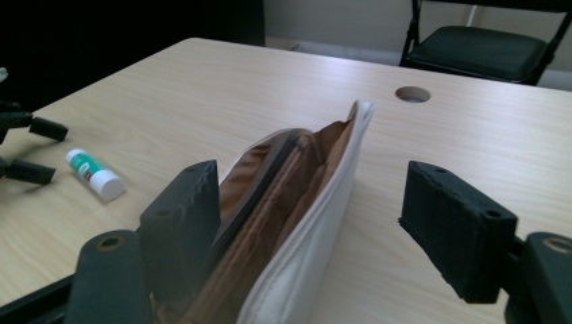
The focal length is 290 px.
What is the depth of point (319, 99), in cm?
44.5
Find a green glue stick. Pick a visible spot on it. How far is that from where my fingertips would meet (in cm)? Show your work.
Where the fingertips would meet: pixel (308, 178), depth ≈ 11.2 cm
Green glue stick: pixel (105, 184), depth ≈ 31.0 cm
Ahead = object depth - fingertip depth = 31.0 - 11.2 = 19.8 cm
Right of the fingertips ≈ -20.0 cm
Down from the fingertips ≈ 1.8 cm
Straight-line distance = √(ahead² + right² + down²) = √(19.8² + (-20.0)² + 1.8²) = 28.2 cm
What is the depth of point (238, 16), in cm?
140.0
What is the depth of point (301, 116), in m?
0.41
